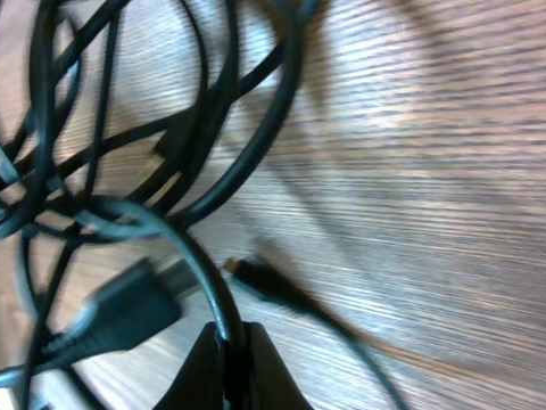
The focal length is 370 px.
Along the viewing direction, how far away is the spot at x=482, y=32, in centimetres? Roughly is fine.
Estimated at 11 centimetres.
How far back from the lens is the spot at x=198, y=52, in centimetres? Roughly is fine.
16 centimetres from the camera.
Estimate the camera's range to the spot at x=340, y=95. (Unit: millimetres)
Its depth is about 135 millimetres.
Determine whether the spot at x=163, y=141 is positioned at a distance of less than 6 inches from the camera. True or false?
false
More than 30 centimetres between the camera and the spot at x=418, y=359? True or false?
false
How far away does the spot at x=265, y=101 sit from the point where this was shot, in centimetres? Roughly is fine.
Roughly 15 centimetres from the viewpoint.
